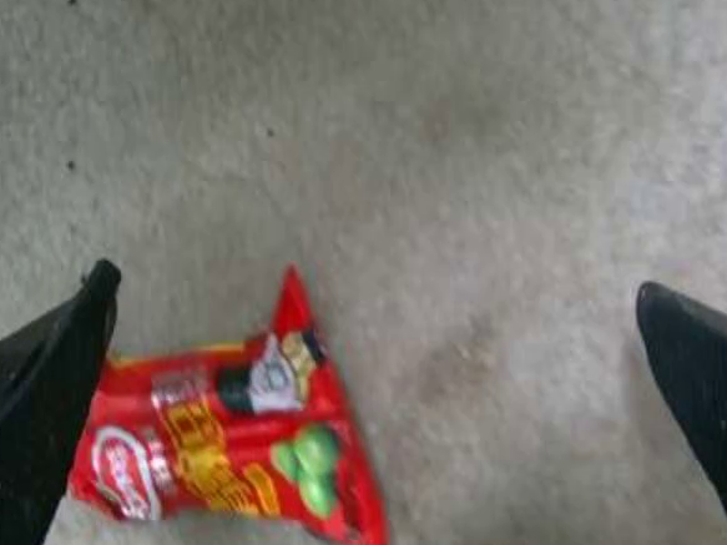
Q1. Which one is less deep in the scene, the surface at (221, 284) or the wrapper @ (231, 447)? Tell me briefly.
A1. The wrapper @ (231, 447) is nearer the lens.

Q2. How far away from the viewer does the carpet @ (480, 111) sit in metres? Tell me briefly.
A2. The depth is 0.174 metres.

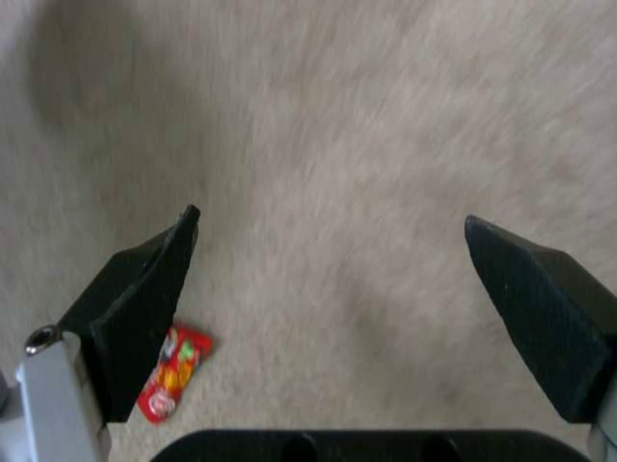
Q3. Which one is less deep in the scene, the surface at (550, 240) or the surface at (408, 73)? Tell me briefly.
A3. The surface at (550, 240) is nearer the lens.

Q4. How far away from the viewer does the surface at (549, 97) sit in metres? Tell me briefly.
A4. The depth is 0.177 metres.

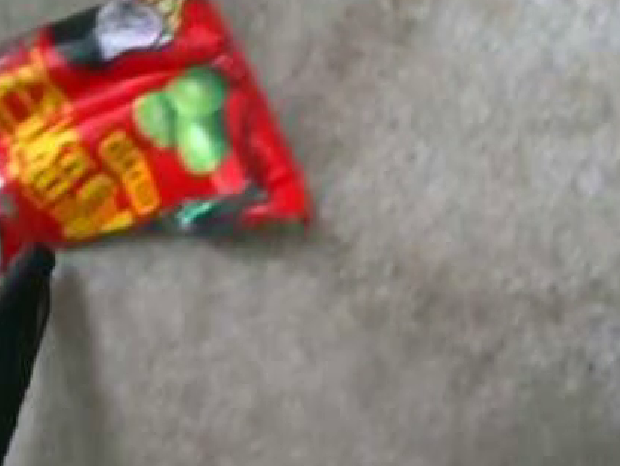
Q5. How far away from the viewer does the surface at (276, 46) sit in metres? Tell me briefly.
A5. The depth is 0.145 metres.

